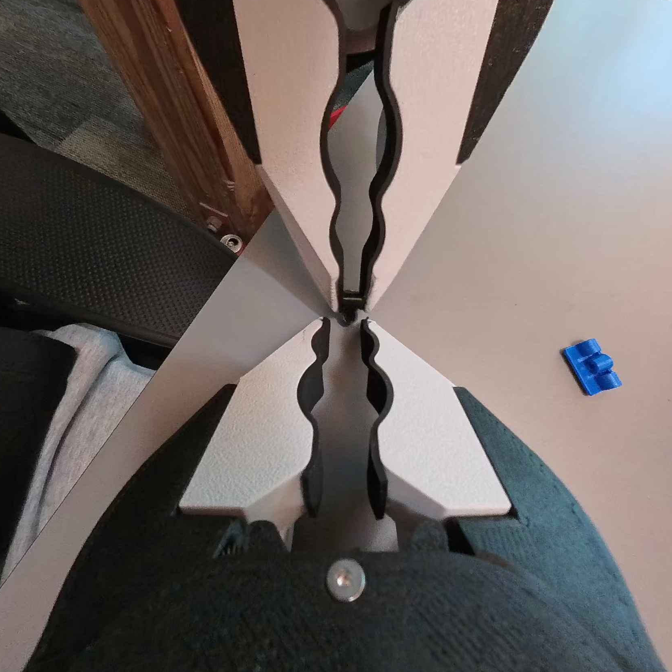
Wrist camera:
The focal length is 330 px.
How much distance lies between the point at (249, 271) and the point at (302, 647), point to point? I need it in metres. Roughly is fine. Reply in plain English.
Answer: As the crow flies, the point at (249, 271) to the point at (302, 647) is 0.15 m.
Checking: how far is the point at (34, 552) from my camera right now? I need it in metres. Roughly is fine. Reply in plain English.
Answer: The camera is separated from the point at (34, 552) by 0.12 m.
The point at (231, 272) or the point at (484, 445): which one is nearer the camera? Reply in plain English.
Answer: Of the point at (231, 272) and the point at (484, 445), the lower depth value goes to the point at (484, 445).
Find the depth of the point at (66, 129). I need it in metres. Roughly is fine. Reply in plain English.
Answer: The distance between the lens and the point at (66, 129) is 1.16 m.
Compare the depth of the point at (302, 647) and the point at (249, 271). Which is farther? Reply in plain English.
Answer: Measured from the camera, the farther of the point at (302, 647) and the point at (249, 271) is the point at (249, 271).
